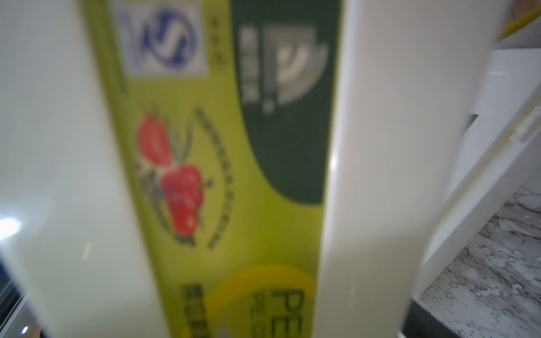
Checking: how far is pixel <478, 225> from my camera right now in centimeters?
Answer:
Close to 20.9 cm.
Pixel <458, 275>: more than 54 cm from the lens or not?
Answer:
No.
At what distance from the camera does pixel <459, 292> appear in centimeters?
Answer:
Approximately 22.2 cm.
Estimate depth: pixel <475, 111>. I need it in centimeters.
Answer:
Maybe 18.8 cm.
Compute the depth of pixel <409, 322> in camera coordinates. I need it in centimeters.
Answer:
It's roughly 7.3 cm from the lens.
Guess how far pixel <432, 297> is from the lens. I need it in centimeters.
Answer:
Maybe 23.8 cm.
